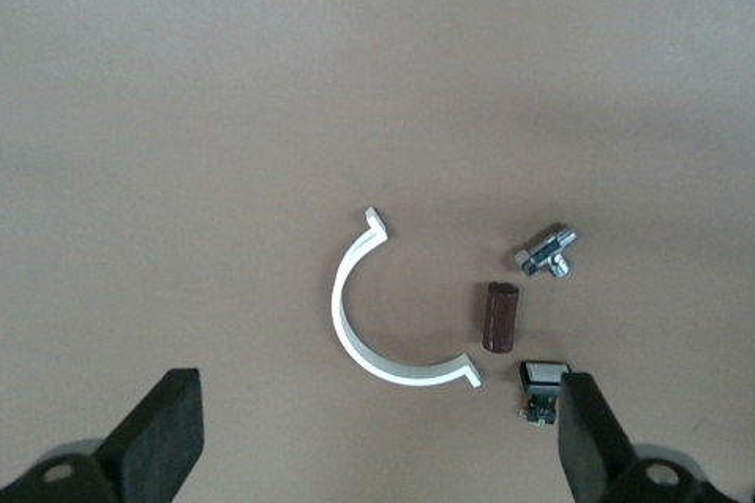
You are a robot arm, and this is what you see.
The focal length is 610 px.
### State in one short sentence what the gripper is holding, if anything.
The gripper is not holding anything; its jaws are open.

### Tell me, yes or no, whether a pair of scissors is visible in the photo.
No, there are no scissors.

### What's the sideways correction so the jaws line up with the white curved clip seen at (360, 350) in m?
left 0.045 m

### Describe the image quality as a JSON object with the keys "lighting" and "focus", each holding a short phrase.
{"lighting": "soft and fairly even", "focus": "slightly soft"}

